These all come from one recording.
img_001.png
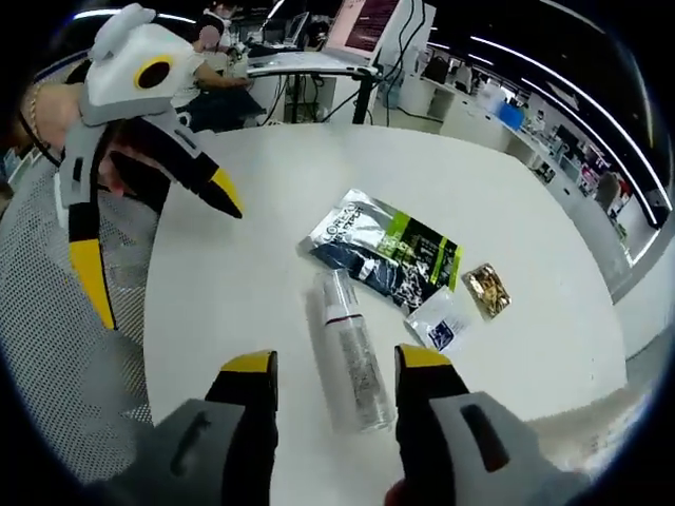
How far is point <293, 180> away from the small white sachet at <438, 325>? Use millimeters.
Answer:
236 mm
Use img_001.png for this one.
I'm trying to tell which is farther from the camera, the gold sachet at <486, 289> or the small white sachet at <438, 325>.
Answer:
The gold sachet
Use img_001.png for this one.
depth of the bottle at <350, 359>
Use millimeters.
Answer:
130 mm
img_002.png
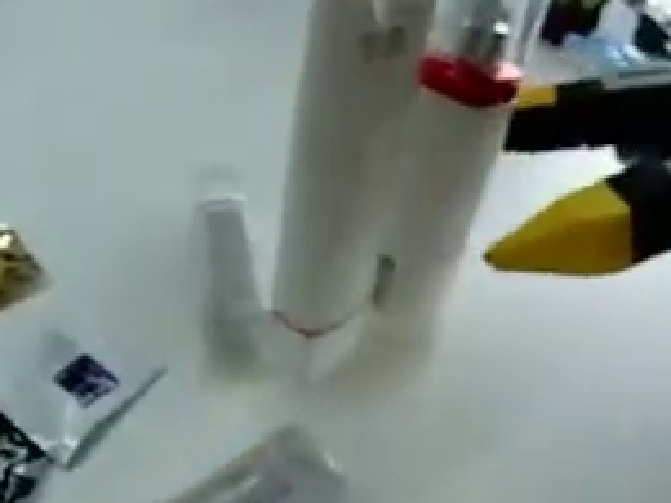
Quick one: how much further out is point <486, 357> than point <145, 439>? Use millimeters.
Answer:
61 mm
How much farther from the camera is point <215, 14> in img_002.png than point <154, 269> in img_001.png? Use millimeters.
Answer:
507 mm
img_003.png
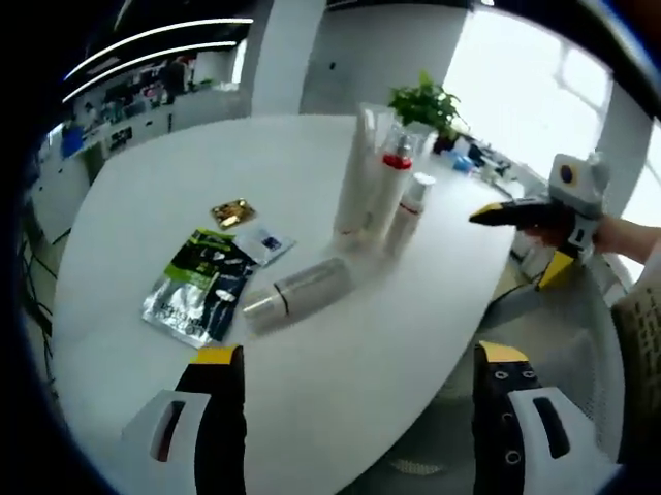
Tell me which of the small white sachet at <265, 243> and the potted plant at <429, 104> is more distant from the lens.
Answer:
The potted plant
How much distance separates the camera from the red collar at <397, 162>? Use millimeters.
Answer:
242 mm
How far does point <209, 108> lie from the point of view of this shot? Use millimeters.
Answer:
745 mm
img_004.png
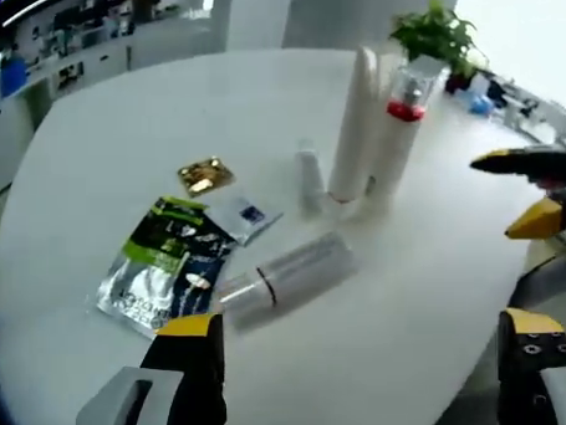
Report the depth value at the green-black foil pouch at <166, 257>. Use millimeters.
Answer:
238 mm
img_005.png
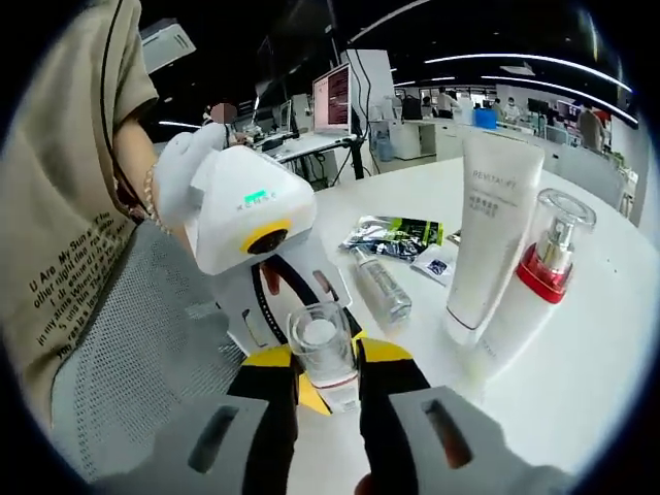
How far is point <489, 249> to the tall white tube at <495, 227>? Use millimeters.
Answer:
16 mm
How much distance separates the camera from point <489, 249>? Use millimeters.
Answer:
118 mm
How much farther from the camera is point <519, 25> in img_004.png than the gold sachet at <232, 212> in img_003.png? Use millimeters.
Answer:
734 mm
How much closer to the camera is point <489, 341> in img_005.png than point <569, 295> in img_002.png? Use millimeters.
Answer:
186 mm
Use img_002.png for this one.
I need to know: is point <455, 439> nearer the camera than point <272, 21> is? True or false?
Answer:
True
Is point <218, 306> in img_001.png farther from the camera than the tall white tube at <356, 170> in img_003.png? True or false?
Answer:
False
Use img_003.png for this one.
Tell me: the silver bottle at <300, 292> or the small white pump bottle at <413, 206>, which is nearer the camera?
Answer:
The silver bottle
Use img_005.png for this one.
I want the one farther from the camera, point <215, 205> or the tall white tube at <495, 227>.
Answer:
The tall white tube at <495, 227>
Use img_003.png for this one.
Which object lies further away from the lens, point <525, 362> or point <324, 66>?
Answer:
Point <324, 66>
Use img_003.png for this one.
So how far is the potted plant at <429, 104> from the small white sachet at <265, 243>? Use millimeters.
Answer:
942 mm
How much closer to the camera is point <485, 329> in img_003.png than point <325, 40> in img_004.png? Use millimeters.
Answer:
2355 mm
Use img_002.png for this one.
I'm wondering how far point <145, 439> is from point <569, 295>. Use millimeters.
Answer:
243 mm
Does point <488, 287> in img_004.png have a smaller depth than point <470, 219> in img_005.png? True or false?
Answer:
False
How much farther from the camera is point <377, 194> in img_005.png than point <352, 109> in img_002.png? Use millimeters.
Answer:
366 mm
